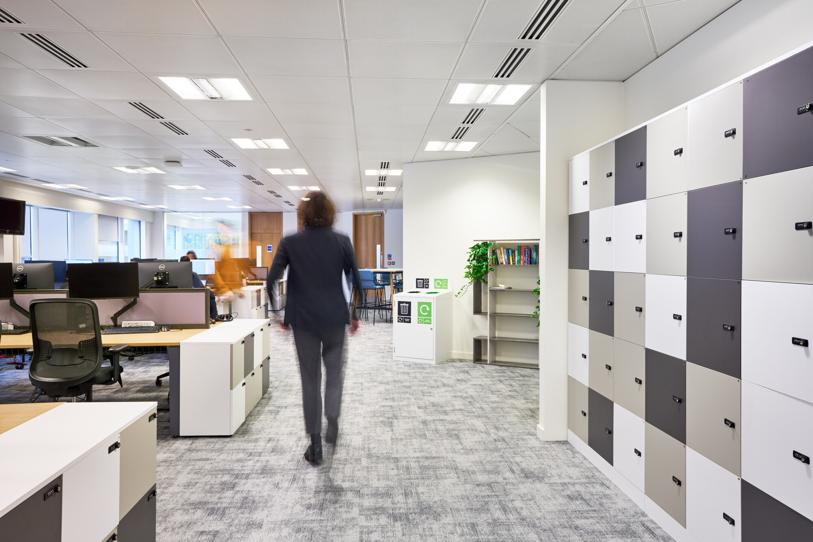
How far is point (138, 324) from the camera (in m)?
3.781
